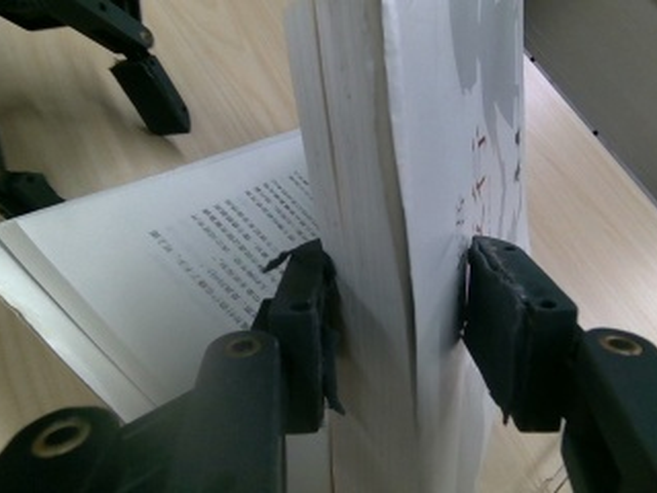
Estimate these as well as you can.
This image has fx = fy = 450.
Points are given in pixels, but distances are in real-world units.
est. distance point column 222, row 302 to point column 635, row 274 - 0.338 m
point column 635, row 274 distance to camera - 0.351 m
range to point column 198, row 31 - 0.302 m
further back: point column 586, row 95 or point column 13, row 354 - point column 586, row 95
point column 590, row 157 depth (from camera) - 0.421 m
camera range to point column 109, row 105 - 0.248 m
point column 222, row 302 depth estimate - 0.195 m
